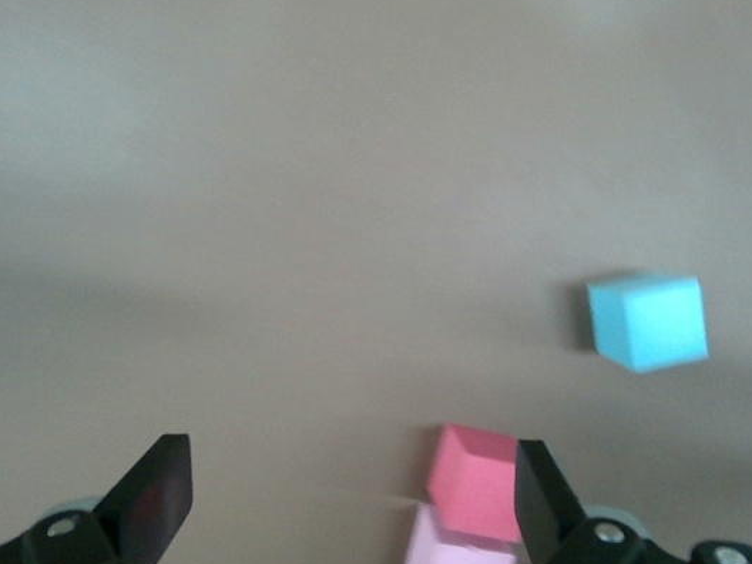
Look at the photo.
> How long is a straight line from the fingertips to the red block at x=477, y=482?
Around 25.9 cm.
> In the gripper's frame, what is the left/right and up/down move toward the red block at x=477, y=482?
Right 7.3 cm / down 11.7 cm.
